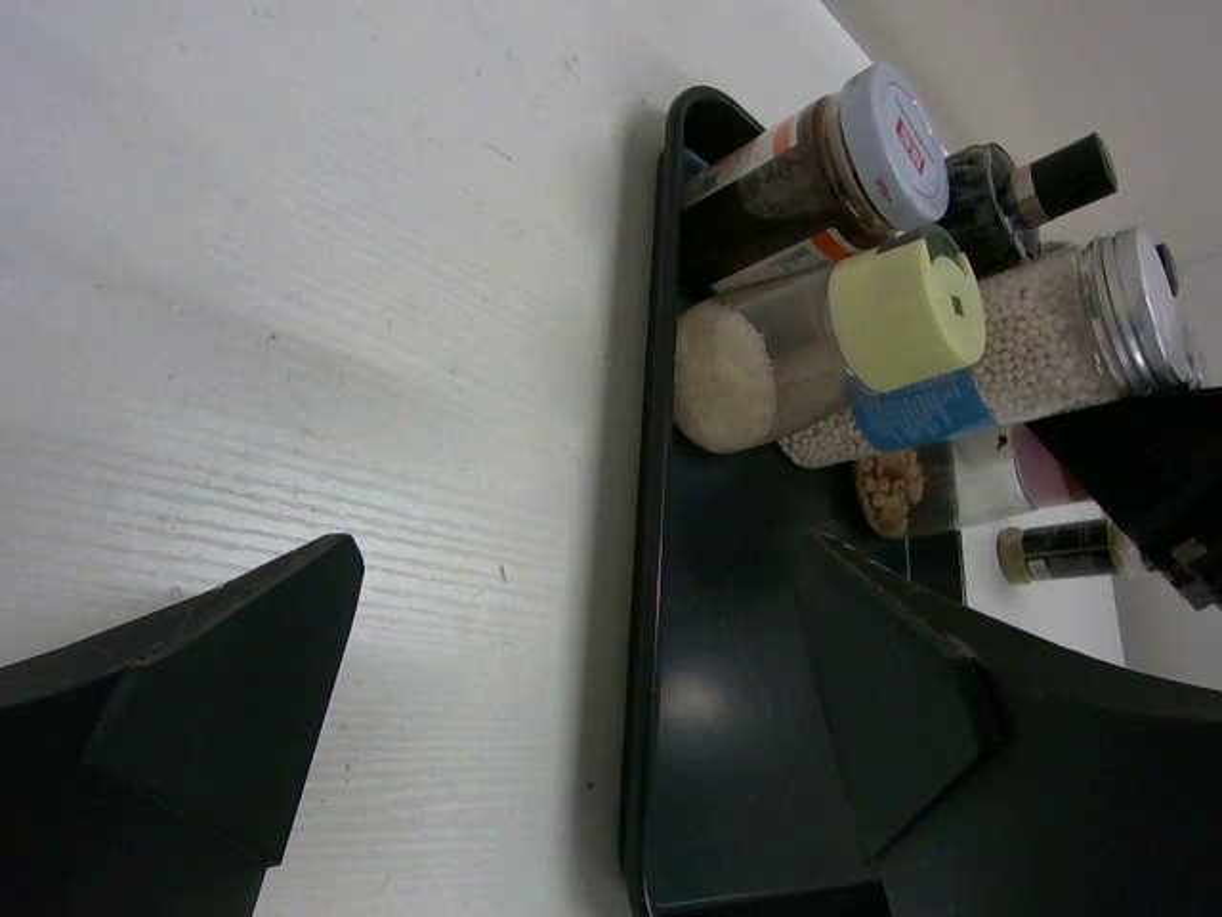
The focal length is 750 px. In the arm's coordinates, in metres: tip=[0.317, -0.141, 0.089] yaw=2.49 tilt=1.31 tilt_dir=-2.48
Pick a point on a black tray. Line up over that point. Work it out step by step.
Black tray: at (736, 820)
Spot straight below the gripper: (386, 597)
Offset right in the picture ≈ 0.149 m
Offset up in the picture ≈ -0.068 m
Picture right, in the arm's axes = (cos(yaw), sin(yaw)) = (cos(2.49), sin(2.49)) = (-0.795, 0.606)
Picture up, in the arm's axes = (-sin(yaw), cos(yaw)) = (-0.606, -0.795)
Move = offset right × picture right + offset up × picture up = 0.149 × (-0.795, 0.606) + (-0.068) × (-0.606, -0.795) = (-0.077, 0.144) m
New position = tip + move = (0.317, -0.141) + (-0.077, 0.144) = (0.240, 0.003) m
Length of the move = √((-0.077)² + 0.144²) = 0.163 m
Already lined up (within 0.02 m)? 0.163 ≥ 0.02, so no
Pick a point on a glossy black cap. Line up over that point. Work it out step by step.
Glossy black cap: at (1075, 176)
Spot straight below the gripper: (386, 597)
Offset right in the picture ≈ 0.195 m
Offset up in the picture ≈ 0.164 m
Picture right, in the arm's axes = (cos(yaw), sin(yaw)) = (cos(2.49), sin(2.49)) = (-0.795, 0.606)
Picture up, in the arm's axes = (-sin(yaw), cos(yaw)) = (-0.606, -0.795)
Move = offset right × picture right + offset up × picture up = 0.195 × (-0.795, 0.606) + 0.164 × (-0.606, -0.795) = (-0.254, -0.012) m
New position = tip + move = (0.317, -0.141) + (-0.254, -0.012) = (0.063, -0.153) m
Length of the move = √((-0.254)² + (-0.012)²) = 0.254 m
Already lined up (within 0.02 m)? 0.254 ≥ 0.02, so no
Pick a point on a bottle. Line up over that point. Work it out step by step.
Bottle: at (778, 354)
Spot straight below the gripper: (386, 597)
Offset right in the picture ≈ 0.110 m
Offset up in the picture ≈ 0.089 m
Picture right, in the arm's axes = (cos(yaw), sin(yaw)) = (cos(2.49), sin(2.49)) = (-0.795, 0.606)
Picture up, in the arm's axes = (-sin(yaw), cos(yaw)) = (-0.606, -0.795)
Move = offset right × picture right + offset up × picture up = 0.110 × (-0.795, 0.606) + 0.089 × (-0.606, -0.795) = (-0.141, -0.004) m
New position = tip + move = (0.317, -0.141) + (-0.141, -0.004) = (0.176, -0.145) m
Length of the move = √((-0.141)² + (-0.004)²) = 0.141 m
Already lined up (within 0.02 m)? 0.141 ≥ 0.02, so no
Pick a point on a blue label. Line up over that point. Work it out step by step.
Blue label: at (940, 409)
Spot straight below the gripper: (386, 597)
Offset right in the picture ≈ 0.185 m
Offset up in the picture ≈ 0.083 m
Picture right, in the arm's axes = (cos(yaw), sin(yaw)) = (cos(2.49), sin(2.49)) = (-0.795, 0.606)
Picture up, in the arm's axes = (-sin(yaw), cos(yaw)) = (-0.606, -0.795)
Move = offset right × picture right + offset up × picture up = 0.185 × (-0.795, 0.606) + 0.083 × (-0.606, -0.795) = (-0.197, 0.046) m
New position = tip + move = (0.317, -0.141) + (-0.197, 0.046) = (0.120, -0.095) m
Length of the move = √((-0.197)² + 0.046²) = 0.202 m
Already lined up (within 0.02 m)? 0.202 ≥ 0.02, so no
